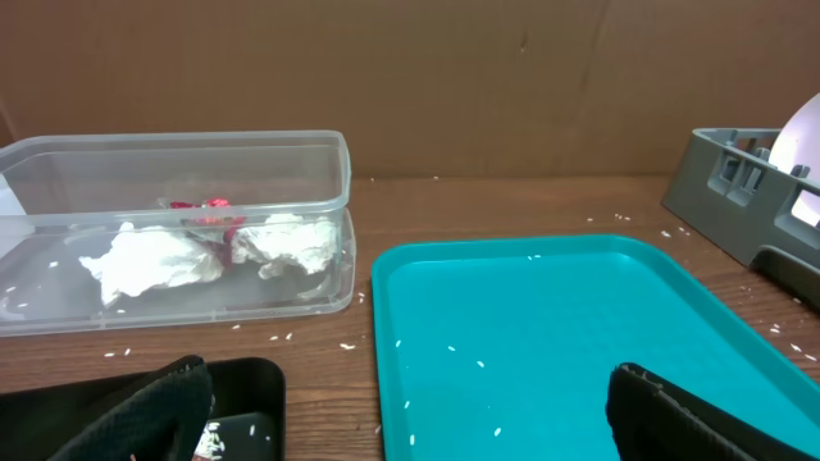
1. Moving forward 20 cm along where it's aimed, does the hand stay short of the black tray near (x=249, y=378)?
No.
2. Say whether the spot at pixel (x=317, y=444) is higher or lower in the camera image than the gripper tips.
Lower.
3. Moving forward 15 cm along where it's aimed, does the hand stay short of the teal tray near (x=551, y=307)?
Yes.
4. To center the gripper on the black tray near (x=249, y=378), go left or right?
Left.
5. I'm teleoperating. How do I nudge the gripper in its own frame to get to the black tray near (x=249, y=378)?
10.0 cm to the left; 12.2 cm down; 11.9 cm forward.
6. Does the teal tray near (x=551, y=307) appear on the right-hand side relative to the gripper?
Yes.
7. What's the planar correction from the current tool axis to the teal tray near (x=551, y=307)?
12.5 cm to the right; 15.2 cm down.
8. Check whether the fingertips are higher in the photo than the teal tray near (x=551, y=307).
No.
